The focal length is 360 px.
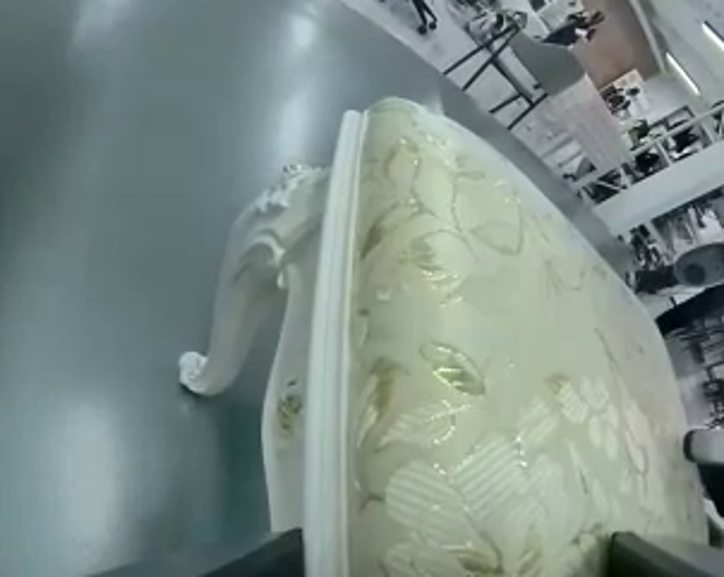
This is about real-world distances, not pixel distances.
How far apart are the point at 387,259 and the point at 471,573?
8.9 centimetres

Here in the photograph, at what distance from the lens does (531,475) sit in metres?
0.082

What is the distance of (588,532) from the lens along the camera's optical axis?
7.7 cm

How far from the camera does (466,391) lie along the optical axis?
0.296 feet

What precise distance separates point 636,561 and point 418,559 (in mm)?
59

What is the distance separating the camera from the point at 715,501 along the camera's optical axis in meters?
0.170

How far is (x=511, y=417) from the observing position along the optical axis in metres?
0.090

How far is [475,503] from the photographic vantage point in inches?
2.88

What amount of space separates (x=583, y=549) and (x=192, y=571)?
0.339 ft

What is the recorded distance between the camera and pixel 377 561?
0.068 m

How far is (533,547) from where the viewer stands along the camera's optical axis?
7.0cm

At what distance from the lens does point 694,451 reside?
16.9 cm

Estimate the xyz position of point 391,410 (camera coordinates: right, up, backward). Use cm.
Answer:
(0.7, -3.0, -8.7)

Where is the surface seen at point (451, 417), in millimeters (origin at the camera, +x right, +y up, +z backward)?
(22, -33, -86)

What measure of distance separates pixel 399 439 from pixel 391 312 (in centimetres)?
3.5

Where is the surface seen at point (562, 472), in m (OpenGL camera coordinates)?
(0.057, -0.053, -0.085)
